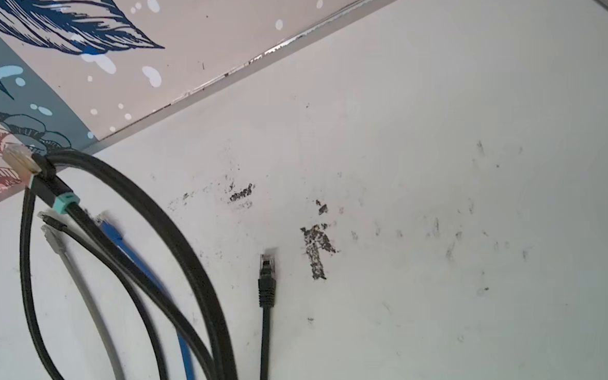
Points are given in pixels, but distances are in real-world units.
How far is the spot at pixel (557, 300) located from the spot at pixel (126, 134)?
Answer: 453 millimeters
Report the depth value at the spot at pixel (1, 317).
Answer: 317 millimeters
How far from the spot at pixel (88, 84) is the spot at pixel (225, 214)?
Answer: 245 millimeters
What's the z-distance of the spot at pixel (88, 84) from the camera?
Answer: 395 millimeters
what is distance between the spot at pixel (83, 112) and the spot at pixel (56, 17)
Answer: 112 millimeters
